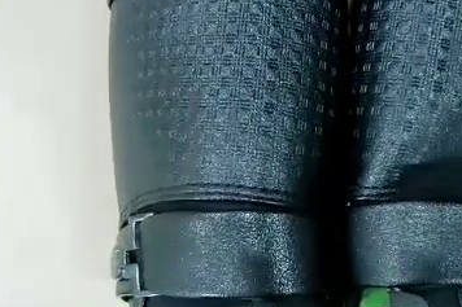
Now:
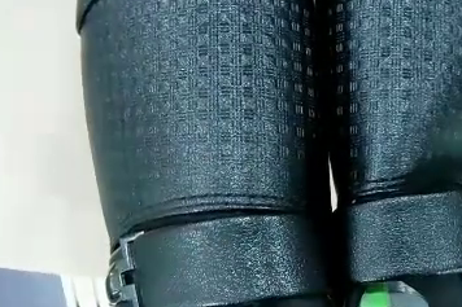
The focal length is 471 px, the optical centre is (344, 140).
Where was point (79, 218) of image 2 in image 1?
out of view
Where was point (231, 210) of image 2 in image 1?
moved
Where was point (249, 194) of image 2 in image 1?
moved
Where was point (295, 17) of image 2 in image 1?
moved
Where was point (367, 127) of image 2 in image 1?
moved
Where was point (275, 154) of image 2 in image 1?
moved
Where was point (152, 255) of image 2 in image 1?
moved
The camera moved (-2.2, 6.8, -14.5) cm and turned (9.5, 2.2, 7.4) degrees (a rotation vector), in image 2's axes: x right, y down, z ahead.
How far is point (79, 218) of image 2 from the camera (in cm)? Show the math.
Match in image 1: out of view, so can't triangulate
Depth by eye ~ 33.0 cm
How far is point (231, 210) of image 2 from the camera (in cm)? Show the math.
Match in image 1: it moved, so can't triangulate
Depth by eye ~ 11.1 cm
